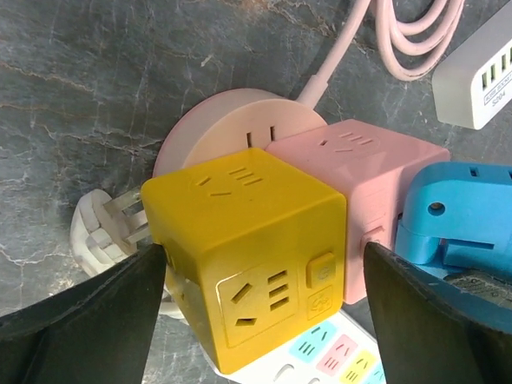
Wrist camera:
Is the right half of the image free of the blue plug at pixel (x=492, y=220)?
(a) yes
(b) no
(b)
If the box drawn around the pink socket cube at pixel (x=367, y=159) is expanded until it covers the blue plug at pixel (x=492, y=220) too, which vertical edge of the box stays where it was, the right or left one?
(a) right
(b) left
(b)
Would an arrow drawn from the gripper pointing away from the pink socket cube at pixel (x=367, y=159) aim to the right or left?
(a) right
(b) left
(b)
